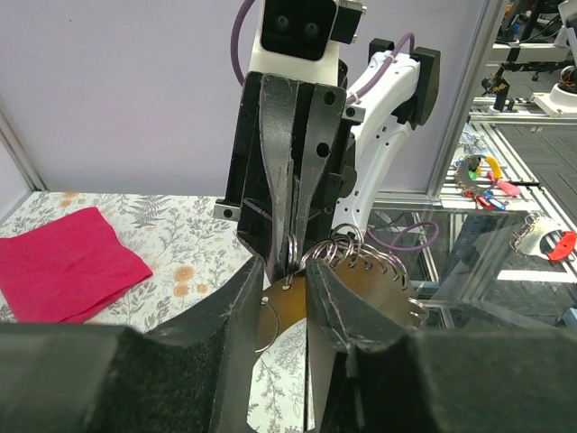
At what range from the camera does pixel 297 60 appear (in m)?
0.217

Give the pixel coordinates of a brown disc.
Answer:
(379, 292)

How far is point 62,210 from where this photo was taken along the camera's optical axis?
0.828 metres

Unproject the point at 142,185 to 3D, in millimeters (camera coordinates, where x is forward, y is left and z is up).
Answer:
(913, 387, 95)

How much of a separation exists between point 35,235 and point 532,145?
3208 millimetres

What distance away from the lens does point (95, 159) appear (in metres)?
0.869

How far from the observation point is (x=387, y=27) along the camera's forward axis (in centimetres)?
63.9

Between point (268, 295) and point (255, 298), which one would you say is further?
point (268, 295)

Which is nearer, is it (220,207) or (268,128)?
(268,128)

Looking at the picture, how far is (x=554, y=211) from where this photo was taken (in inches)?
32.45

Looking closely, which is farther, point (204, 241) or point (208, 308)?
point (204, 241)

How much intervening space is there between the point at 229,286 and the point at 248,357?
1.01 inches

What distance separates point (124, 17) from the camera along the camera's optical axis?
652 mm

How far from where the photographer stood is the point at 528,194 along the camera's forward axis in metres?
0.871

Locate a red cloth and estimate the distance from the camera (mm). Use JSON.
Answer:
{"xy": [63, 265], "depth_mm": 674}

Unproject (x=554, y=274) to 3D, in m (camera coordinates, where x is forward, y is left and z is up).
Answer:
(0.683, -0.521, -0.105)

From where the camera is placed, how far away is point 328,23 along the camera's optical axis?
7.87 inches

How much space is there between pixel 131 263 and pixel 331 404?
2.281ft

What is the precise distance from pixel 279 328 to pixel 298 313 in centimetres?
1.1
